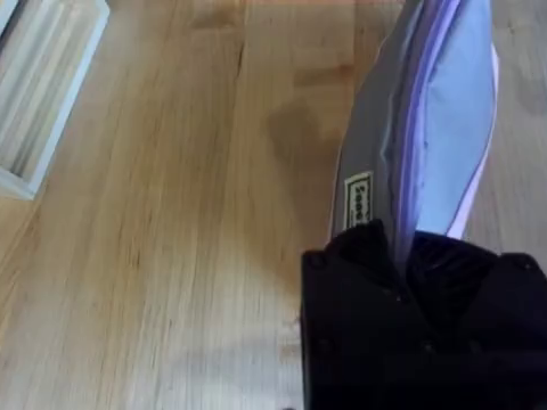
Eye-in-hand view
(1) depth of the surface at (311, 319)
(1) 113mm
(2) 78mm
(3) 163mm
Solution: 1
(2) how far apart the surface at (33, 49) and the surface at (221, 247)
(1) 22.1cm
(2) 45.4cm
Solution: 1
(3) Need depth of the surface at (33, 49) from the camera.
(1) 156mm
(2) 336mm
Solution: 2
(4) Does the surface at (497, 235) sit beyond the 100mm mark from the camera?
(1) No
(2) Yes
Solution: 2
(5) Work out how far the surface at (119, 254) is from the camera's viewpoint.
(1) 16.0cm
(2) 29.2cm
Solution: 2
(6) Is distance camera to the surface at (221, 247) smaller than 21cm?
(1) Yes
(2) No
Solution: 2
